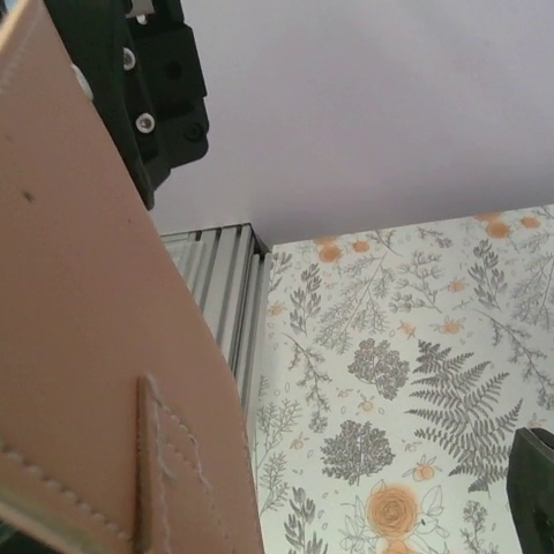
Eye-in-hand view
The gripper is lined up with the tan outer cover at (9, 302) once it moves 3.7 centimetres left and 4.4 centimetres up.
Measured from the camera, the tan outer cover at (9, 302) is 5.8 centimetres away.
